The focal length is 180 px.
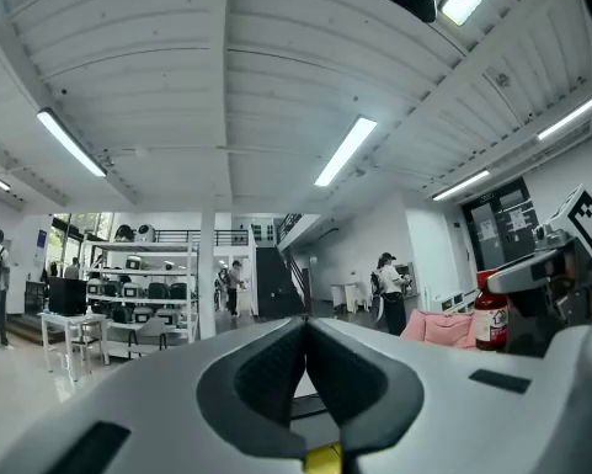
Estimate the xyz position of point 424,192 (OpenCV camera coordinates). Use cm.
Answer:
(291.2, -98.0, 363.7)

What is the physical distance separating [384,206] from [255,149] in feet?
10.178

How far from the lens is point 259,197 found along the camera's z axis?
366.2 cm

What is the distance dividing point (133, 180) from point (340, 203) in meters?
4.138

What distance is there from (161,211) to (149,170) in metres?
0.928

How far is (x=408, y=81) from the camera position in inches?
50.91

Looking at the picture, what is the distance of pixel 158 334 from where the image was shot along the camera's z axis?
2113 millimetres

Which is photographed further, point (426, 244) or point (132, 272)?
point (426, 244)

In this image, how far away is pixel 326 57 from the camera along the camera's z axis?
3.732ft

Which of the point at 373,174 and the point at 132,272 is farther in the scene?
the point at 373,174

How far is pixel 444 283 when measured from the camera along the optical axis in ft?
10.835

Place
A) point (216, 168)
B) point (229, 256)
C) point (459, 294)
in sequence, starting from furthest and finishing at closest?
point (229, 256), point (459, 294), point (216, 168)

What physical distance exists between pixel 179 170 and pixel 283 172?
165.5cm

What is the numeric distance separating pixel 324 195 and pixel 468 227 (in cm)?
421.3

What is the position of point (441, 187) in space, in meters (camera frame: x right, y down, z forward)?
(3.054, -1.002, 3.212)

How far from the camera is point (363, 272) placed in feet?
14.948

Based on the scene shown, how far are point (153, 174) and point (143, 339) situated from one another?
2.493 metres

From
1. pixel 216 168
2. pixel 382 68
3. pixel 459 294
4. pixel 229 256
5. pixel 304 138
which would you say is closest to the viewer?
pixel 382 68

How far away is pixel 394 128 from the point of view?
194.4 centimetres

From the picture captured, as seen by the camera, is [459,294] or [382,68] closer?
[382,68]

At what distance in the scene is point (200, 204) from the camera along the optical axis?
3308 millimetres

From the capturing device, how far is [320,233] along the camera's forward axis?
18.439 feet

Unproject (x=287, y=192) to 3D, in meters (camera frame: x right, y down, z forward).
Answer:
(-0.170, -0.864, 3.550)
